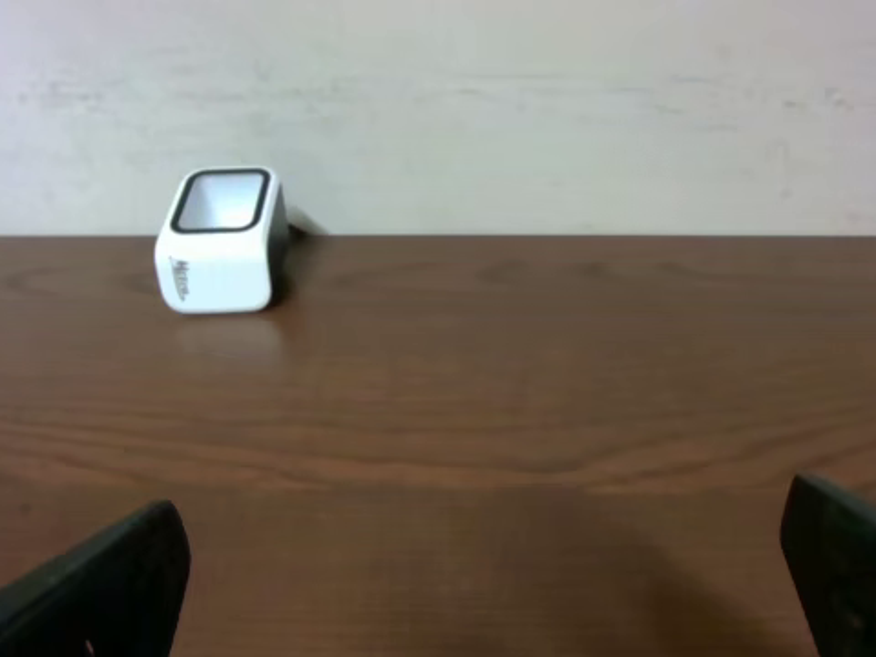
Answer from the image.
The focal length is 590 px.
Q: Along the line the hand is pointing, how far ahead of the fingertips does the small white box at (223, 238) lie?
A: about 36.5cm
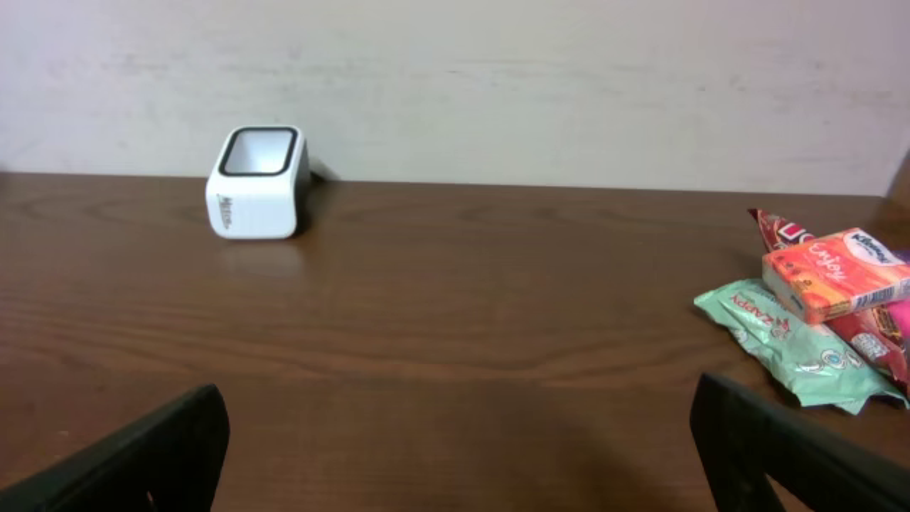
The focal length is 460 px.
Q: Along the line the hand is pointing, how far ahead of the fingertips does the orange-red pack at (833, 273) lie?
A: about 21.5cm
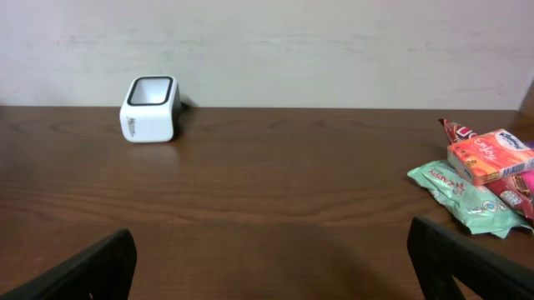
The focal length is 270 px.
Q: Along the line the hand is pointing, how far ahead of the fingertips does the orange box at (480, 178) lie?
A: about 20.1cm
